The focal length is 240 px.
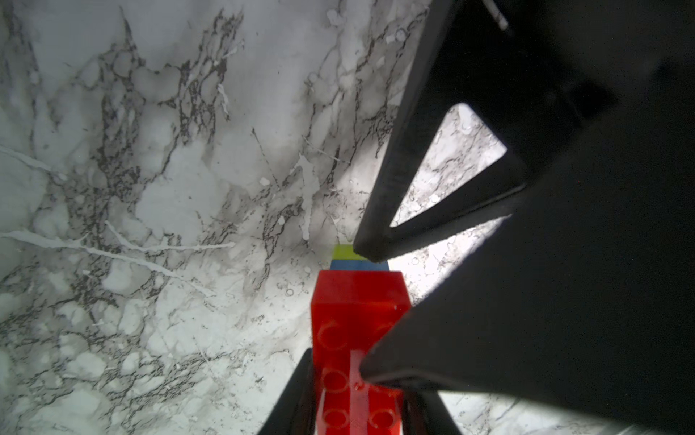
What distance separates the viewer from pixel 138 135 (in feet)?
0.403

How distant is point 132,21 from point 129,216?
9.0 cm

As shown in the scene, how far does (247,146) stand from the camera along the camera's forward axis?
0.413 ft

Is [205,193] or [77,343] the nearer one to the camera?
[205,193]

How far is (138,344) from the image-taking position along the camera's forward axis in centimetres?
16.7

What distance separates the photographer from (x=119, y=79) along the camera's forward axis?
115 mm

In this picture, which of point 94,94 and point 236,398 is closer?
point 94,94

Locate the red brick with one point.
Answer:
[357, 301]

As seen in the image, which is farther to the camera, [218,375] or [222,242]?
[218,375]

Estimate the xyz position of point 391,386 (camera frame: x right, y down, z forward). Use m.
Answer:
(0.008, 0.035, 0.055)

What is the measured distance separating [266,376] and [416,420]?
15.1cm

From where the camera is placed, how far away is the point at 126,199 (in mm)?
134

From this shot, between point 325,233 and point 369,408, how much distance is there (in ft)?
0.279

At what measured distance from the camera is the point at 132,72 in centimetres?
11.4

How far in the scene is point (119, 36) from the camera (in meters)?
0.109

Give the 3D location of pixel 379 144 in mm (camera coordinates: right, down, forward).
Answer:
(13, -38, 127)

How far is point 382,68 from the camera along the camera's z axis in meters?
0.116

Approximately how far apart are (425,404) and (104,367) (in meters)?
0.230
